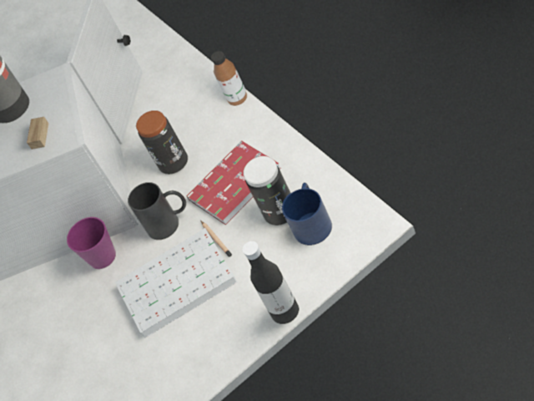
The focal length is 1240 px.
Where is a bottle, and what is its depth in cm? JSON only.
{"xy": [229, 79], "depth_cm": 279.1}
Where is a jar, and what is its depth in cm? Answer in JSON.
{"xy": [267, 188], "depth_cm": 251.0}
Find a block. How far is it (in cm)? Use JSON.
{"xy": [37, 133], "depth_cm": 253.6}
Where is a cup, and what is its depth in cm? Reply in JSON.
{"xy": [92, 242], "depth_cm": 271.3}
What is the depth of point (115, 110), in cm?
286.4
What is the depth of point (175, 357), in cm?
249.6
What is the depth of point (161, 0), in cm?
462.0
